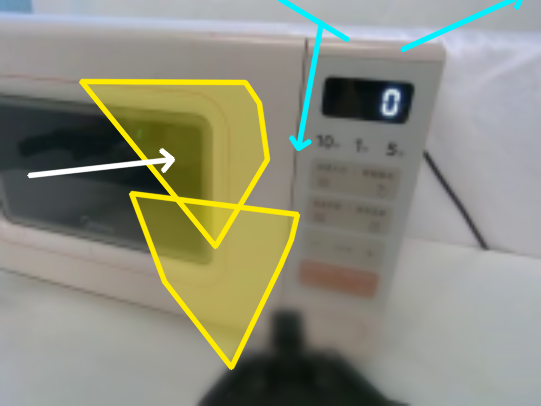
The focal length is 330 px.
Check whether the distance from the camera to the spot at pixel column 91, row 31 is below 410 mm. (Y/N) Y
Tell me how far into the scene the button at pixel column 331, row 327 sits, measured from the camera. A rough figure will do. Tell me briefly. It's roughly 270 mm from the lens.
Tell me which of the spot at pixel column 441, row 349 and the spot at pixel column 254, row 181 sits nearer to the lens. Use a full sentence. It looks like the spot at pixel column 254, row 181 is nearer.
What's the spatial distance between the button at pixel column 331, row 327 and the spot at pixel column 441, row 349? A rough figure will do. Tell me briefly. It's about 130 mm.
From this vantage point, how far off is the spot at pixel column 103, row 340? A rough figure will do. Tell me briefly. It's about 299 mm away.
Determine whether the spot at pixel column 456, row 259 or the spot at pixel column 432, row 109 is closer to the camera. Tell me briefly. Should be the spot at pixel column 432, row 109.
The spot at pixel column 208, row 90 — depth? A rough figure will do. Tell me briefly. 227 mm.
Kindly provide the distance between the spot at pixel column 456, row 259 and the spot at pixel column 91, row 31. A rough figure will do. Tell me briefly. I'd say 513 mm.
